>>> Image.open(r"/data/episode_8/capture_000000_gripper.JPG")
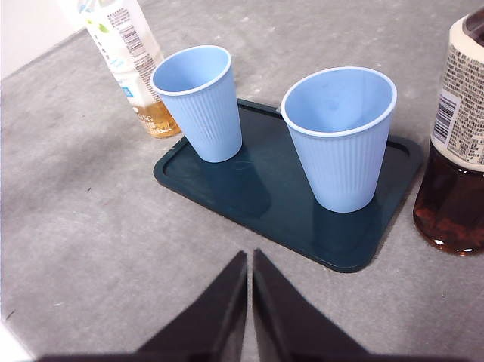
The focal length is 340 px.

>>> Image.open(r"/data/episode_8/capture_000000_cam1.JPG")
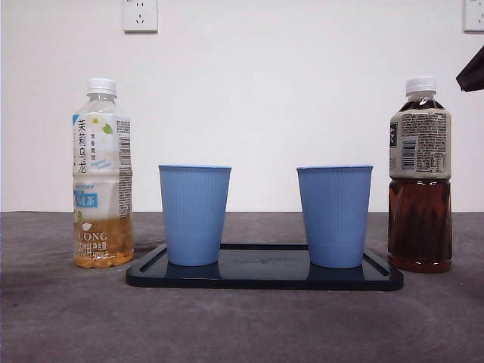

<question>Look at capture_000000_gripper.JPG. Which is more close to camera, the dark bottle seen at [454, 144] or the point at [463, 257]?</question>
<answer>the dark bottle seen at [454, 144]</answer>
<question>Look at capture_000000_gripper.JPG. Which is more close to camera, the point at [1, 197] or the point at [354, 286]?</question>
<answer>the point at [354, 286]</answer>
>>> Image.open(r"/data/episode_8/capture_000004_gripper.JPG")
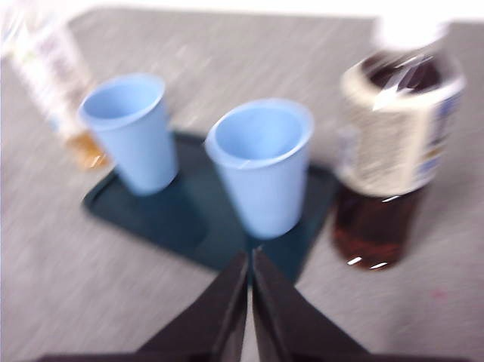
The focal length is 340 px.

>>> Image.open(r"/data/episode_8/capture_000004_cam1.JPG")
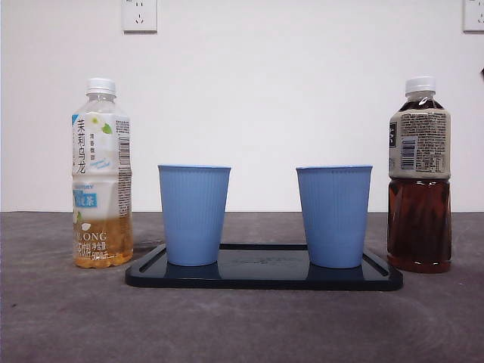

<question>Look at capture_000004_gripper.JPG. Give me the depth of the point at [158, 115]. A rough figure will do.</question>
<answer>34 cm</answer>
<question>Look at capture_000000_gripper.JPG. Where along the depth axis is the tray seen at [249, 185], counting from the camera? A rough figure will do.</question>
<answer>36 cm</answer>
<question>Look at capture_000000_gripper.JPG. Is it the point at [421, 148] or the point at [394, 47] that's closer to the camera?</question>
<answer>the point at [421, 148]</answer>
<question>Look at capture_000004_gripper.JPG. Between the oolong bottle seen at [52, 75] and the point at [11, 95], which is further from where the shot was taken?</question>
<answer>the point at [11, 95]</answer>
